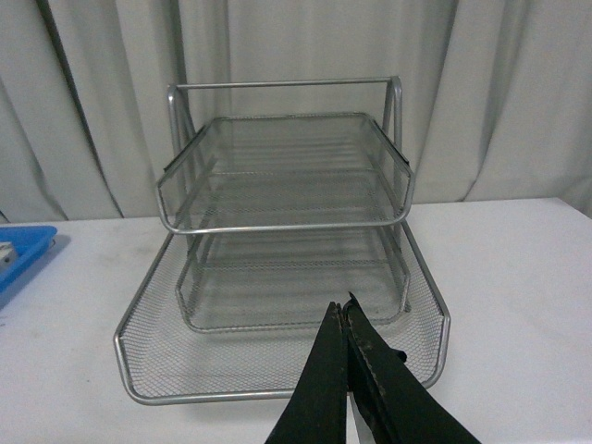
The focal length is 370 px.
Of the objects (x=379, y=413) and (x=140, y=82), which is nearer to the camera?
(x=379, y=413)

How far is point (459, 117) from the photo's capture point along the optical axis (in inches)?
24.87

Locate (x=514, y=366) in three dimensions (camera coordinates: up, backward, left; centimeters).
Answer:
(-15.3, -39.7, -23.8)

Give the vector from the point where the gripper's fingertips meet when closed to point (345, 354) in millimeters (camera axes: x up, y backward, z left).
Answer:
(-4, 24, -2)

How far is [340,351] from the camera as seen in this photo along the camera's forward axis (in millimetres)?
77

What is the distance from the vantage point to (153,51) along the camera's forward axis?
1.754 ft

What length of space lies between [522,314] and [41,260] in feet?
2.364

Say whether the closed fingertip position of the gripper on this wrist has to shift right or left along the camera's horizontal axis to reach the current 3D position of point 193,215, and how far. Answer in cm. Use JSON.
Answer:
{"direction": "left", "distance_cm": 14.2}

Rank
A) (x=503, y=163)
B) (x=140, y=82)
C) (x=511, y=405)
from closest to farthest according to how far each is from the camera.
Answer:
(x=511, y=405) < (x=140, y=82) < (x=503, y=163)

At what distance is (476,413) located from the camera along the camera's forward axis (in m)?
0.353

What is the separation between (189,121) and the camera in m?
0.561

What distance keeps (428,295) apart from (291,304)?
0.211 meters

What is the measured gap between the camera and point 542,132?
62.8 cm

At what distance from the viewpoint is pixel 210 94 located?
590 mm

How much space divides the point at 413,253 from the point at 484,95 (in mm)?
394

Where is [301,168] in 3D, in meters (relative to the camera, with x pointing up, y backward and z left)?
(0.106, -0.676, -0.008)

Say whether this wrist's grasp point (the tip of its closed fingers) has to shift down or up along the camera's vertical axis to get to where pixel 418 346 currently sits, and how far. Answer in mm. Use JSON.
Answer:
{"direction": "down", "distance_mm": 78}

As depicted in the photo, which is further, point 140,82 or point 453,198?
point 453,198

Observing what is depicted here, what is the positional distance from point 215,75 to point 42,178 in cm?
38.0

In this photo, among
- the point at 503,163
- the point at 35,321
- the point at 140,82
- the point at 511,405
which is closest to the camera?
the point at 511,405

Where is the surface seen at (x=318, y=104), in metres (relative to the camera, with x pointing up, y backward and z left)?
(0.204, -0.614, -0.037)

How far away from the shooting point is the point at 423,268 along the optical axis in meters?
0.346

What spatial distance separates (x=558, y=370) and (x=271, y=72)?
21.54 inches

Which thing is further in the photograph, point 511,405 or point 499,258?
point 499,258

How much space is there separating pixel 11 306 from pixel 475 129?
778mm

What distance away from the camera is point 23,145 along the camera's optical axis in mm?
619

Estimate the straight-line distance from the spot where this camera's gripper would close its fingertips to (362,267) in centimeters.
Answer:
46.5
